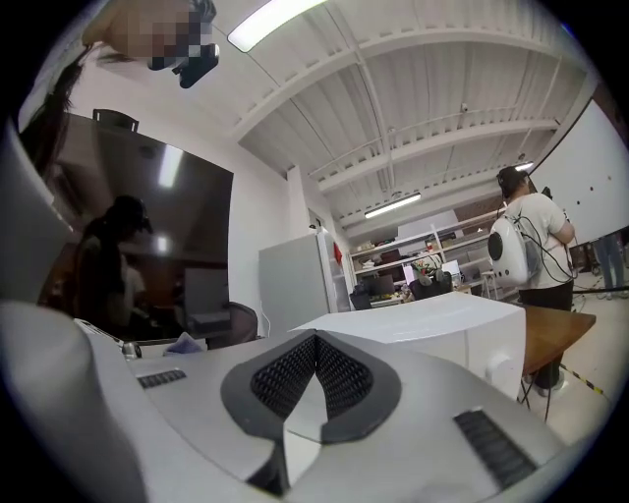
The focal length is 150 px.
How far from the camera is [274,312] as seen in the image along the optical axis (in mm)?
989

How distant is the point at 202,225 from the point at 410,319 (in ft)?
2.28

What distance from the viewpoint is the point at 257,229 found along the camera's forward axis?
1309 mm

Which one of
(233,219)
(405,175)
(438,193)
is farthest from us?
(438,193)

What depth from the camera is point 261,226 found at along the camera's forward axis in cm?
135.8

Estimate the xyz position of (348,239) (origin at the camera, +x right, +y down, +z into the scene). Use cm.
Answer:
(93.4, -37.7, 416.9)

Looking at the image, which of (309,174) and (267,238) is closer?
(267,238)

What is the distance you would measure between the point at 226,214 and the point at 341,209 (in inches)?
128.42

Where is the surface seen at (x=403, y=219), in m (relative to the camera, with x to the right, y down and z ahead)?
(2.270, -0.851, 3.468)

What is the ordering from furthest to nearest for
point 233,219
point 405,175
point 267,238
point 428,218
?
point 428,218 > point 405,175 > point 267,238 > point 233,219

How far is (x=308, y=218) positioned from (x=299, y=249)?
87.4 centimetres

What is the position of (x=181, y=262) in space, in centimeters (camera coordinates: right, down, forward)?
(-44.7, 3.5, 39.3)

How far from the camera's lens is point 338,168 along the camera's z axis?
7.292ft

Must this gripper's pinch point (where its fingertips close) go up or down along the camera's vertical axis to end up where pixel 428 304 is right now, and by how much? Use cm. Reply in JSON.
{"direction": "down", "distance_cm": 8.4}

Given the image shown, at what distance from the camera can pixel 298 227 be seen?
179.3cm

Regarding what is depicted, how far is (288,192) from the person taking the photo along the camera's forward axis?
1977 mm

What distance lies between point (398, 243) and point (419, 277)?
5.562 ft

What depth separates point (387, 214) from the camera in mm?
3668

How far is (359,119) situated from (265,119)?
3.626 feet

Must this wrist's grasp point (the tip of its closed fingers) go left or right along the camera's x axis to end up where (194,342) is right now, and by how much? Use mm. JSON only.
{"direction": "left", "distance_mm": 165}

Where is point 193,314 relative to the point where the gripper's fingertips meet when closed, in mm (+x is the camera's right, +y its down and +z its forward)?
(-396, 153, 277)

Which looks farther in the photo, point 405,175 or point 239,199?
point 405,175

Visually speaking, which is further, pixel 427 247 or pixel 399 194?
pixel 427 247

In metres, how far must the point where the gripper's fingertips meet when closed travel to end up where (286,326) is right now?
0.97

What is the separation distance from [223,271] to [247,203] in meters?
0.96

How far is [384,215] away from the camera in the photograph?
12.160 ft

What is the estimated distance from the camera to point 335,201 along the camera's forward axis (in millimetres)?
3152
